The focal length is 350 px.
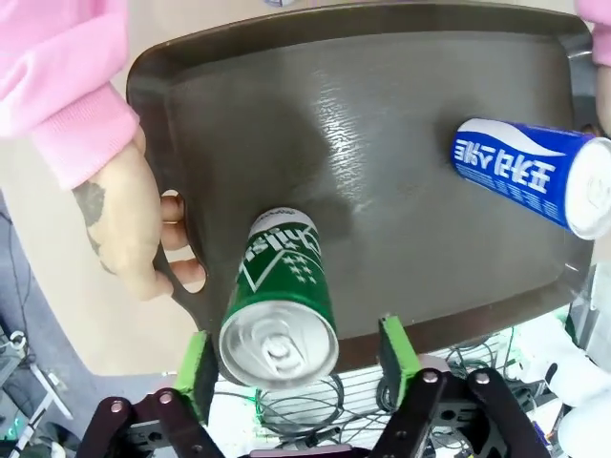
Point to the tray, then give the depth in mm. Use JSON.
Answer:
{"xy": [362, 144], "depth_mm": 242}

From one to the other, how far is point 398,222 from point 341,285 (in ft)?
0.229

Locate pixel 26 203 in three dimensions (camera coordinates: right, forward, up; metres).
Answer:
(-0.453, 0.431, 0.048)

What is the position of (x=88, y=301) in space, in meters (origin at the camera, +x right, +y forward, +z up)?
(-0.367, 0.498, -0.117)

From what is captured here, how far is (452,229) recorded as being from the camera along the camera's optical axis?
270 millimetres

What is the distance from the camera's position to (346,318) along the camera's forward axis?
296 millimetres

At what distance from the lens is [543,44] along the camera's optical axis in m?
0.214

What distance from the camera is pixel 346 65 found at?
220mm

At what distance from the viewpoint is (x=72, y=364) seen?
1.658 metres

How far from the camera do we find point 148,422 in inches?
3.49

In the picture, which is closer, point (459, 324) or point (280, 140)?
point (280, 140)

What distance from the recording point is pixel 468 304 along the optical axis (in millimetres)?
300

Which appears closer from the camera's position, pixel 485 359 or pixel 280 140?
pixel 280 140

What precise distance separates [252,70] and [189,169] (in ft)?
0.277

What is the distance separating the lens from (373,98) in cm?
22.9

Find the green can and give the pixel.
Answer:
(282,305)

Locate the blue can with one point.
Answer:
(525, 172)

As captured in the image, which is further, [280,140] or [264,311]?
[280,140]

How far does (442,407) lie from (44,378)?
253.6cm

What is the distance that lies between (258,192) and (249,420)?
66.5cm
